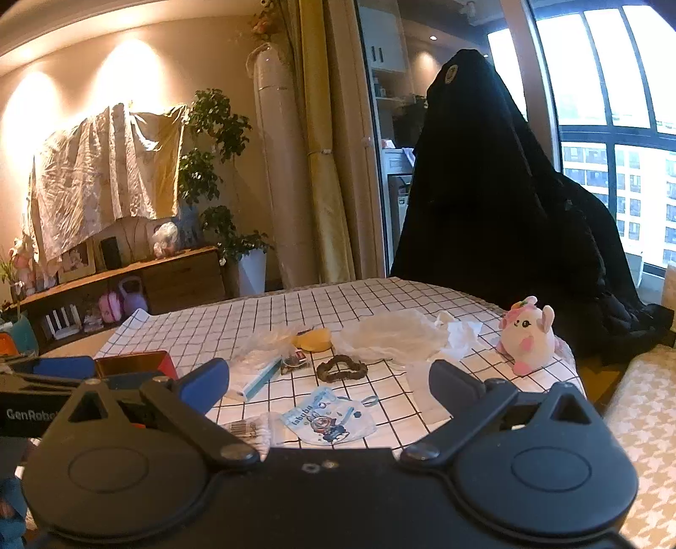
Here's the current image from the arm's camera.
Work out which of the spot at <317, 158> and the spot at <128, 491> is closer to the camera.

The spot at <128, 491>.

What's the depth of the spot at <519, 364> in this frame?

39.5 centimetres.

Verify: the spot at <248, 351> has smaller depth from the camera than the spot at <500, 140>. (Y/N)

Y.

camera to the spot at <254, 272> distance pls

202.3 centimetres.

